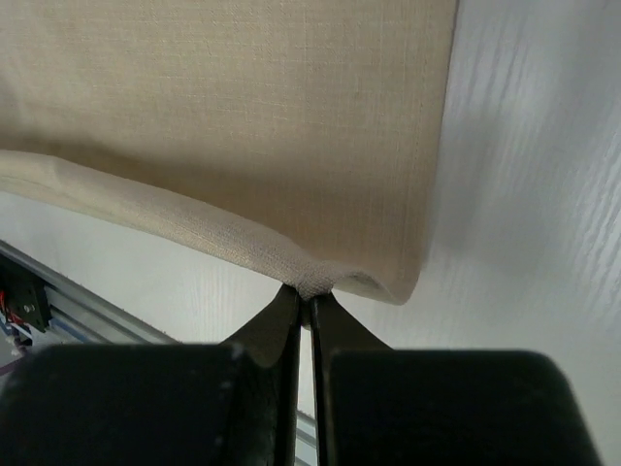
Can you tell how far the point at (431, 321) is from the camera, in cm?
About 18.3 cm.
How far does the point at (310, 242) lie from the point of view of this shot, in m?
About 0.195 m.
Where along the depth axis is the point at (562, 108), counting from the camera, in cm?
About 12.9 cm.
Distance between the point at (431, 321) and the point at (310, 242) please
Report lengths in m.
About 0.071 m.
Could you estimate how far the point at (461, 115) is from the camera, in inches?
About 5.7 in.
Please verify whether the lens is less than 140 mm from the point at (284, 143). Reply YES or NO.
NO.
